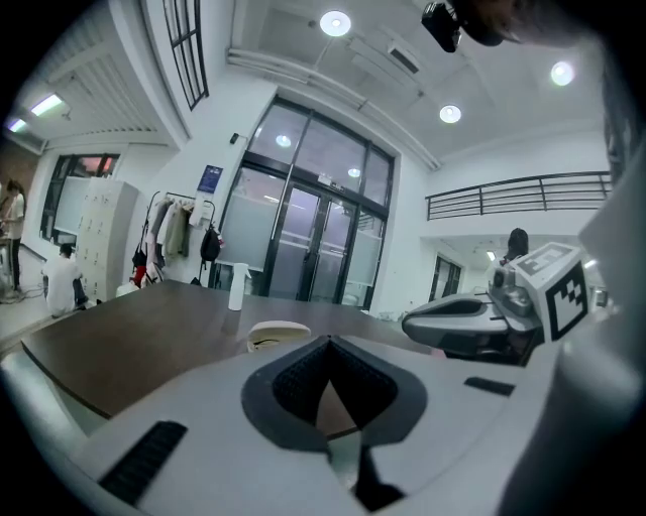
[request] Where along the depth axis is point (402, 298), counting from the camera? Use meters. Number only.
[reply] 3.610
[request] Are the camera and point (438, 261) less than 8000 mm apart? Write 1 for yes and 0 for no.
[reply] 1
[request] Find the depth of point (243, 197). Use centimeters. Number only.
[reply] 243.5
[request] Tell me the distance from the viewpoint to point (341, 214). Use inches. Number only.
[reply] 124.1
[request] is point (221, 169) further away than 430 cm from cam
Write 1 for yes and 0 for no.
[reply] 0
